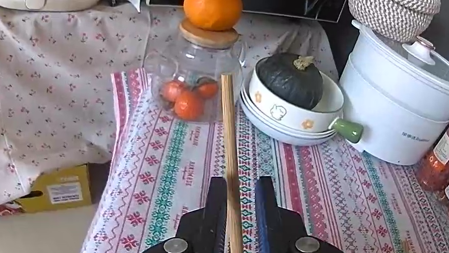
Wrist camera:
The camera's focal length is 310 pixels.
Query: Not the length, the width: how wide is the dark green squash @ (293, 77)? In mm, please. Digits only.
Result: 102
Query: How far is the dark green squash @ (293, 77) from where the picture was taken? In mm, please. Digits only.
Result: 431
